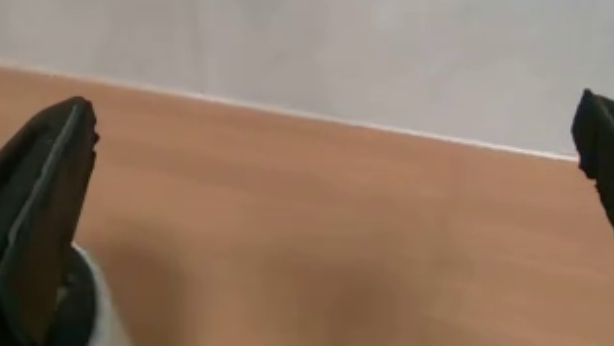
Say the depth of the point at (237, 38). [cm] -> 68.0 cm
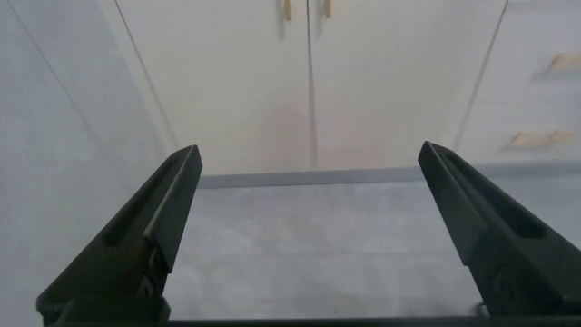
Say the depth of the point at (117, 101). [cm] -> 64.8 cm
